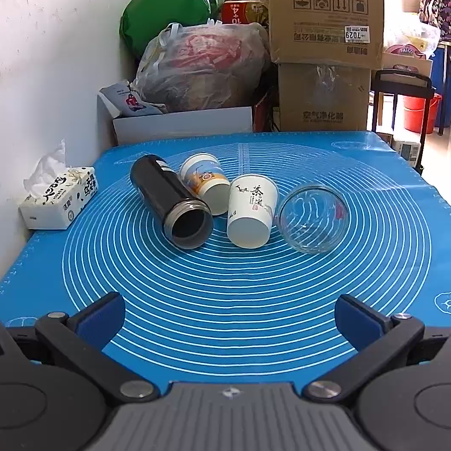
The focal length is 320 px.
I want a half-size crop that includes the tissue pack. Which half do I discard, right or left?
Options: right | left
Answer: right
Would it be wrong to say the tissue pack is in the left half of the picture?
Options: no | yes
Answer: no
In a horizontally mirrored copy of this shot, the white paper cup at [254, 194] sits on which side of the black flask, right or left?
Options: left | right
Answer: left
